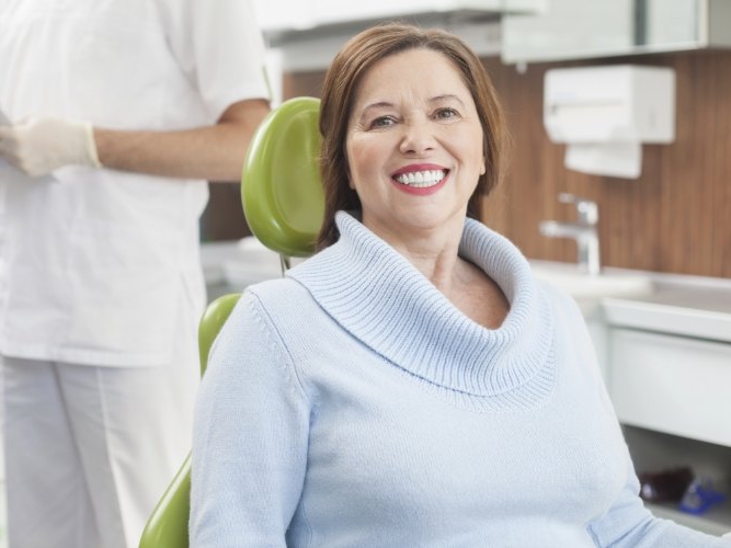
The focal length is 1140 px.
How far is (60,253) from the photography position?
6.27 feet

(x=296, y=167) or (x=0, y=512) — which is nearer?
(x=296, y=167)

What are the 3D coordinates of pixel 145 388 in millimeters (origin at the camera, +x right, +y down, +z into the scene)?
(-370, 193, 1918)

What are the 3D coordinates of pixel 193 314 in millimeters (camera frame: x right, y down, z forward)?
(-301, 70, 1995)

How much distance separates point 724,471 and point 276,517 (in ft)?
6.35

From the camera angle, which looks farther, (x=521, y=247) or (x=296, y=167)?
(x=521, y=247)

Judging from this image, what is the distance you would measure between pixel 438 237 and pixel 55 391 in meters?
0.87

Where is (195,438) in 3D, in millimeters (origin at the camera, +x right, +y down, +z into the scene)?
(-181, 175, 1212)

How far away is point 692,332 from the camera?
2.37 meters

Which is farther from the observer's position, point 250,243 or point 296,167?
point 250,243

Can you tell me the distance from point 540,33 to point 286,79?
132 cm

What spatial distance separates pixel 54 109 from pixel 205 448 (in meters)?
0.94

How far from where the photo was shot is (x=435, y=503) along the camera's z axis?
3.82 feet

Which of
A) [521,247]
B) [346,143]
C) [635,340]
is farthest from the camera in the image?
[521,247]

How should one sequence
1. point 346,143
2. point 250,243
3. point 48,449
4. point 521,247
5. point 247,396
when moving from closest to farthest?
point 247,396 < point 346,143 < point 48,449 < point 521,247 < point 250,243

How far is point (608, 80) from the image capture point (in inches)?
109

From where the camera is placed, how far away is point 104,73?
190cm

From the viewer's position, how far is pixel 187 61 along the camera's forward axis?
1.94 m

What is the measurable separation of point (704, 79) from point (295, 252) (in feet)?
5.44

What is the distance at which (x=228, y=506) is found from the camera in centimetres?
116

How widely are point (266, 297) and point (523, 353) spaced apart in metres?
0.30

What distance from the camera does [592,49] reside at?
273cm

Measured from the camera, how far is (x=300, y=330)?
1219 millimetres
